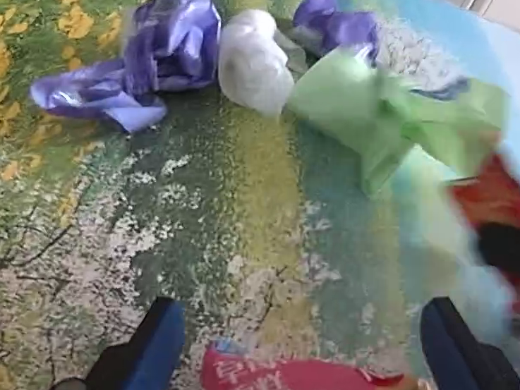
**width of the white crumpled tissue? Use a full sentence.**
The white crumpled tissue measures 3 cm across.

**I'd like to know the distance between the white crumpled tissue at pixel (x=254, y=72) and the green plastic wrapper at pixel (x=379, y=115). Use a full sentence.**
Going straight from the white crumpled tissue at pixel (x=254, y=72) to the green plastic wrapper at pixel (x=379, y=115) covers 6 cm.

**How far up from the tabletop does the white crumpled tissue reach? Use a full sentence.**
In this pose, the height of the white crumpled tissue is 3 cm.

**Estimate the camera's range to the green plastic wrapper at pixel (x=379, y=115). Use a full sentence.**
The depth of the green plastic wrapper at pixel (x=379, y=115) is 20 cm.

